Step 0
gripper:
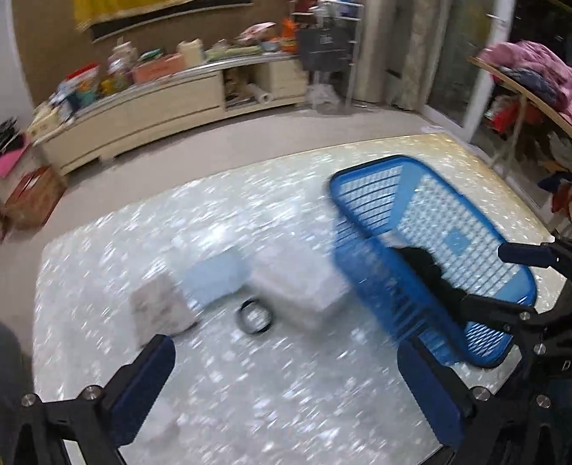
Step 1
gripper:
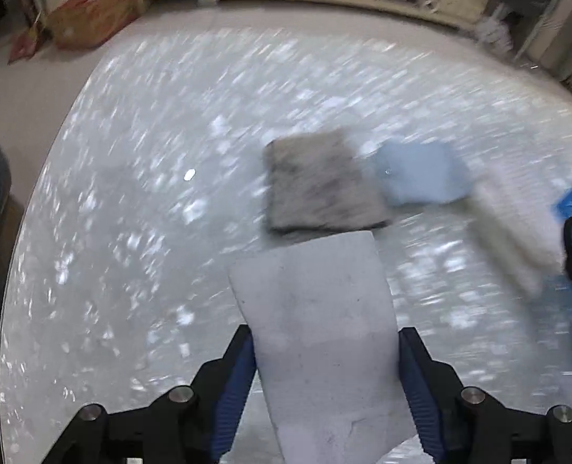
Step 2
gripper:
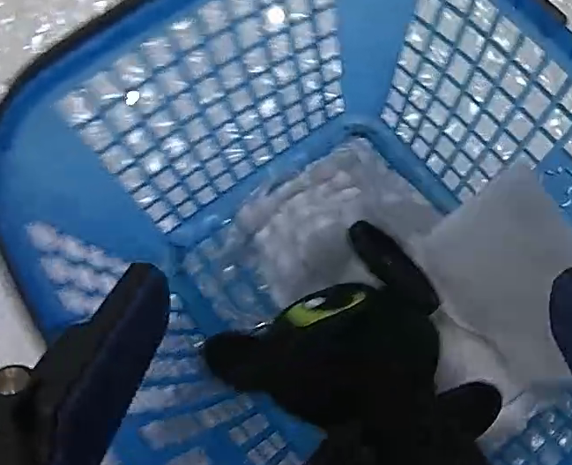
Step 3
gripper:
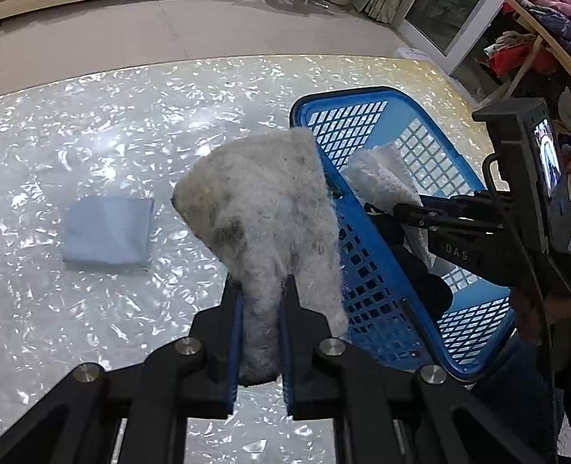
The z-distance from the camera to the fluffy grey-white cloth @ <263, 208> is 116 mm.
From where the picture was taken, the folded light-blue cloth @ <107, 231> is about 278 mm away.
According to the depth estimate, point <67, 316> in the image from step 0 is 298 mm from the camera.
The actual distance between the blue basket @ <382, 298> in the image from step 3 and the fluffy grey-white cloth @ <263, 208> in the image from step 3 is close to 146 mm.
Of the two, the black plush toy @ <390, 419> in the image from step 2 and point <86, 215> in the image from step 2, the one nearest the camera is the black plush toy @ <390, 419> in the image from step 2.
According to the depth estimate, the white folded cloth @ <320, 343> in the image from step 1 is 95 mm from the camera.
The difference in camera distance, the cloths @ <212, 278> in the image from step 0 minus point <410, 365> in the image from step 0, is 261 mm.
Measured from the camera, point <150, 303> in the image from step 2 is 104 mm away.
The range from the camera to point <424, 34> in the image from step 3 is 1794 mm.
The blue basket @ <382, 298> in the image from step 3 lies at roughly 226 mm from the camera.
